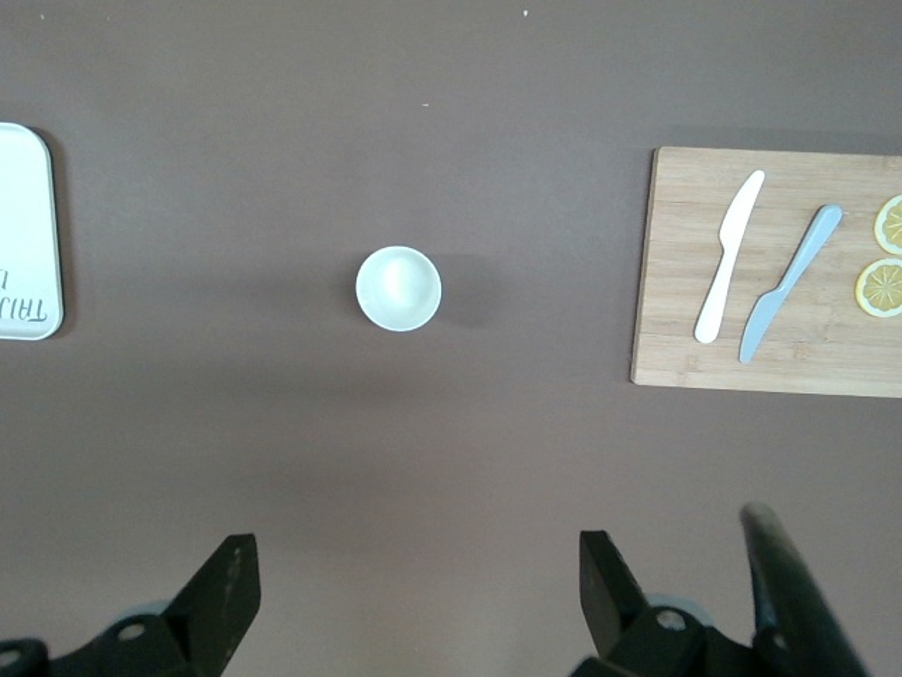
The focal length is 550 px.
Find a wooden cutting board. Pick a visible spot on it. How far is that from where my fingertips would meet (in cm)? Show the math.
Where the fingertips would meet: at (418, 539), depth: about 16.4 cm
Wooden cutting board: at (825, 346), depth: about 55.3 cm
Ahead = object depth - fingertip depth = 55.3 - 16.4 = 38.9 cm
Right of the fingertips: about 39.0 cm
Down from the fingertips: about -5.4 cm
Distance = sqrt(ahead^2 + right^2 + down^2) = sqrt(38.9^2 + 39.0^2 + (-5.4)^2) = 55.3 cm
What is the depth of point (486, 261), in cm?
56.0
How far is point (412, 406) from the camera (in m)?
0.591
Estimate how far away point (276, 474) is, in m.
0.609
